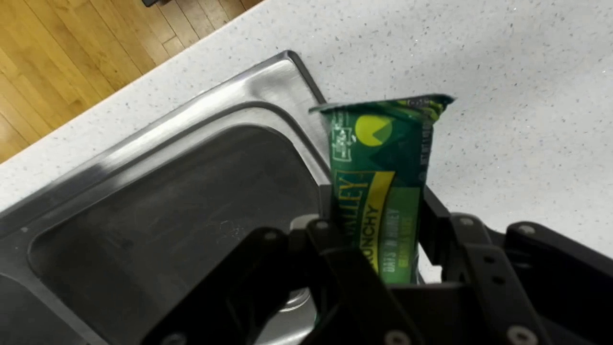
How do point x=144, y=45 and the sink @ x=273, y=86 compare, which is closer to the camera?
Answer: sink @ x=273, y=86
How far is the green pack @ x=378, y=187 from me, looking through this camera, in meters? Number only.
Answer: 0.142
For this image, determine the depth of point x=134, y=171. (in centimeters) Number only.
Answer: 35.7
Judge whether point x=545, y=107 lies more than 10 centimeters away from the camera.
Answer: yes
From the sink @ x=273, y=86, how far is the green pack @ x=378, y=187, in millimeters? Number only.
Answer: 201
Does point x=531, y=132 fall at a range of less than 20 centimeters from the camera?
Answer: no
